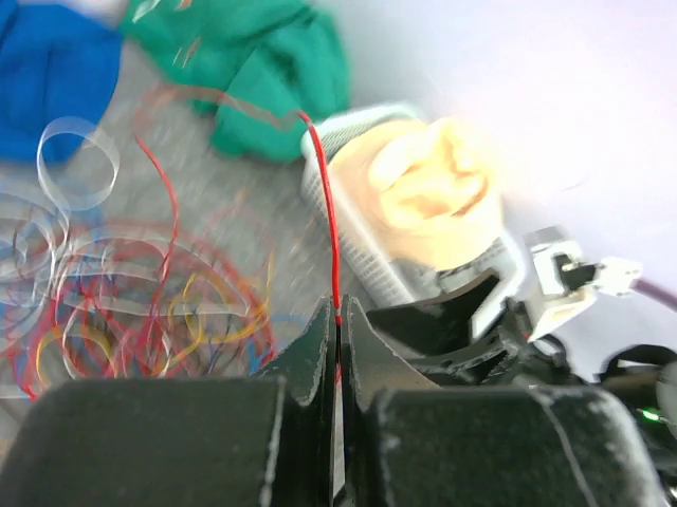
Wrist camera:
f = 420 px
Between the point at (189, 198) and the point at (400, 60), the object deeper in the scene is the point at (400, 60).
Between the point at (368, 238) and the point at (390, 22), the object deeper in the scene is the point at (390, 22).
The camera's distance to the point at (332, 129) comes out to 22.6 inches.
